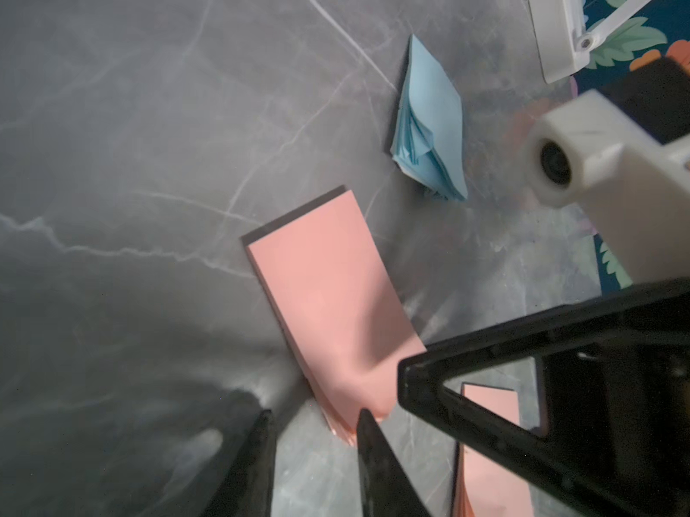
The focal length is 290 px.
Distance of pixel (254, 256) from the lens? Use cm. Just the number.
9.0
Distance of pixel (437, 190) from the lens? Use cm. Just the number.
15.3
Distance of pixel (192, 317) from the lens? Use cm. Just the number.
8.0
Distance of pixel (116, 261) from the lens? Use cm. Just the number.
6.9
Distance of pixel (477, 282) from the lens? Use cm. Just the number.
19.2
